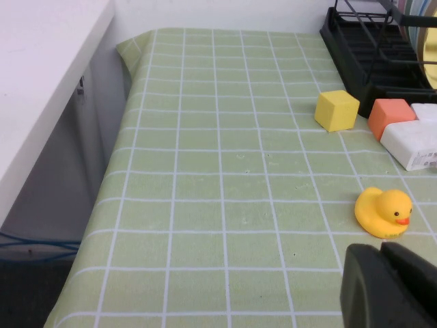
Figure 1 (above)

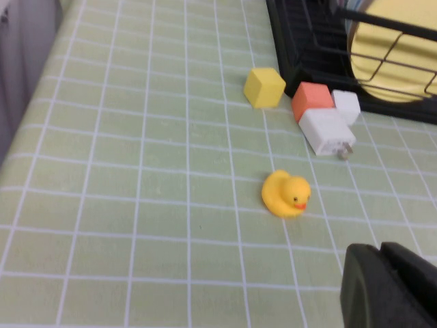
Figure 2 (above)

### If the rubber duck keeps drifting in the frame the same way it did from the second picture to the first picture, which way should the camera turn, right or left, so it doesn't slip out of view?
right

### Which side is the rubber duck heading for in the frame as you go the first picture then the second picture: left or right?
left

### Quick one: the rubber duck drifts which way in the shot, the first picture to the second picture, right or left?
left

